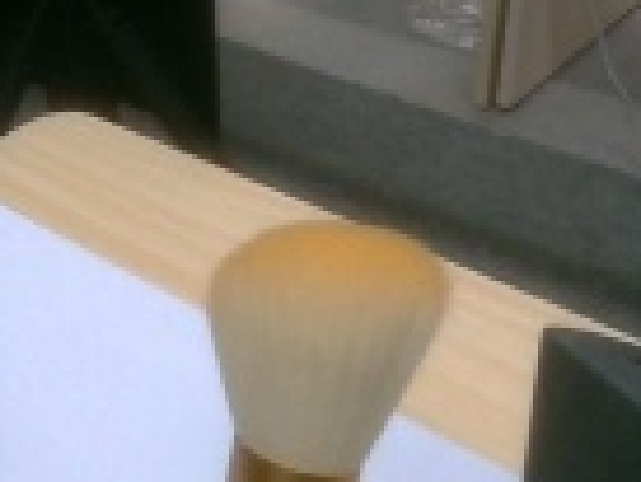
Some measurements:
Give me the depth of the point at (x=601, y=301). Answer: 151.1 cm.
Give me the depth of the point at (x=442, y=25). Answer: 206.2 cm.
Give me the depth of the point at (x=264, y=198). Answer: 44.3 cm.
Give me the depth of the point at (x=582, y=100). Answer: 185.3 cm.
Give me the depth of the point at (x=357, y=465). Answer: 13.8 cm.
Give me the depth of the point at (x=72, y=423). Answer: 31.1 cm.
